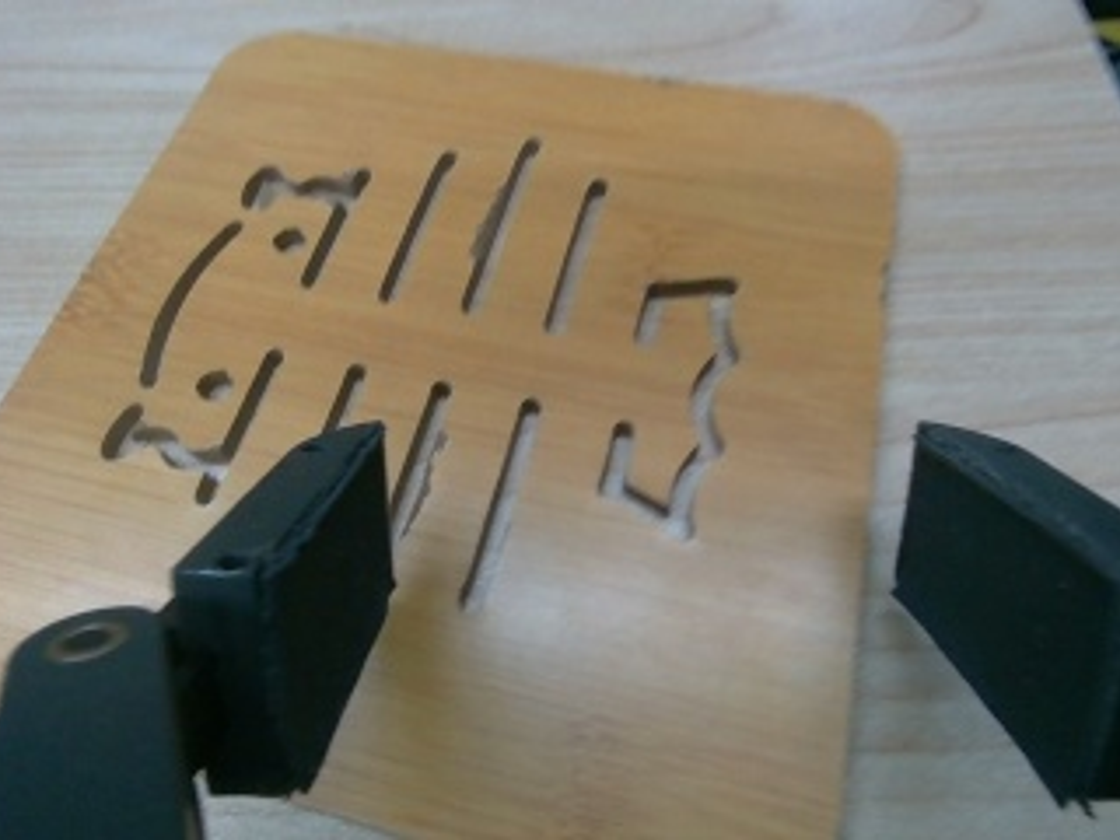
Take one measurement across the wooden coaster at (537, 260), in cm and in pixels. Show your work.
Real span ≈ 14.4 cm
Edges: (13, 391), (868, 498)
Span in the image = √((868 - 13)² + (498 - 391)²) = 862 px
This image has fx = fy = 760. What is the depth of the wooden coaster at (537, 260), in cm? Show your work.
Depth = focal length · real span / span in the image = 760 · 14.4 / 862 = 12.7 cm
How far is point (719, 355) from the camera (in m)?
0.127
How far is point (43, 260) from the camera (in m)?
0.145
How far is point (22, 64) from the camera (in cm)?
17.1
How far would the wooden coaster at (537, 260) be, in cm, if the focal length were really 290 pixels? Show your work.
Depth = focal length · real span / span in the image = 290 · 14.4 / 862 = 4.8 cm
